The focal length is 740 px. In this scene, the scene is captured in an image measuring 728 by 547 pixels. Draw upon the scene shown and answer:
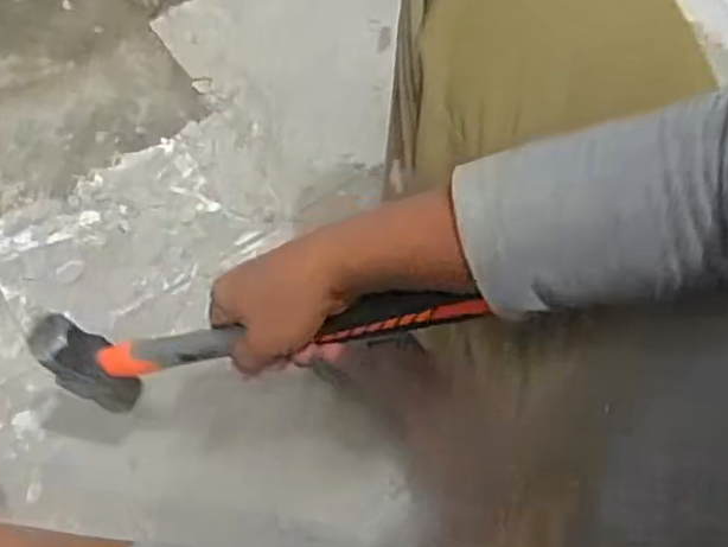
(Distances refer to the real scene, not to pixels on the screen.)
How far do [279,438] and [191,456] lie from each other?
0.281ft

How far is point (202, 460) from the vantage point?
669mm

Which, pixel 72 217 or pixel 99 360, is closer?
pixel 99 360

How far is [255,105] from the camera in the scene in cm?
82.2

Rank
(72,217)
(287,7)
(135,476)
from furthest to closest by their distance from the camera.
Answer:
1. (287,7)
2. (72,217)
3. (135,476)

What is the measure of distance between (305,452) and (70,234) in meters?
0.326

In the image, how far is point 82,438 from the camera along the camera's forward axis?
2.133 ft

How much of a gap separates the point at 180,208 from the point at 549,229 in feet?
1.521

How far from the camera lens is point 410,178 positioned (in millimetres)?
504

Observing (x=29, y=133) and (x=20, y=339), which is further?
(x=29, y=133)

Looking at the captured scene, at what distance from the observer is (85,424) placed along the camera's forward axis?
65.7 cm

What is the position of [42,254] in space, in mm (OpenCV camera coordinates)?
(-329, -20, 712)

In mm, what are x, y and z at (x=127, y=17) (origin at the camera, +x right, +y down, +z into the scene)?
(-273, -289, 833)

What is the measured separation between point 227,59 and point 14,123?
0.245 meters

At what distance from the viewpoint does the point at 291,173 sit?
2.629 ft

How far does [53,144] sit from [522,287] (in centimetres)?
55.8

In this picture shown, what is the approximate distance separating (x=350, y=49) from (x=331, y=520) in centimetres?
52.9

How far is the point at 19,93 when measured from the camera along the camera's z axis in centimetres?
77.2

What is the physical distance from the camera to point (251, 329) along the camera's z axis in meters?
0.456

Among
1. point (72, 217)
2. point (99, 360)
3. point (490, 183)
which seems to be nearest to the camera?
point (490, 183)

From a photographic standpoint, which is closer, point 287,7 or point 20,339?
point 20,339

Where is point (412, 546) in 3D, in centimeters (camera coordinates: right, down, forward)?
(3.9, 24.4, 65.7)

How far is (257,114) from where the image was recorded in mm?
819
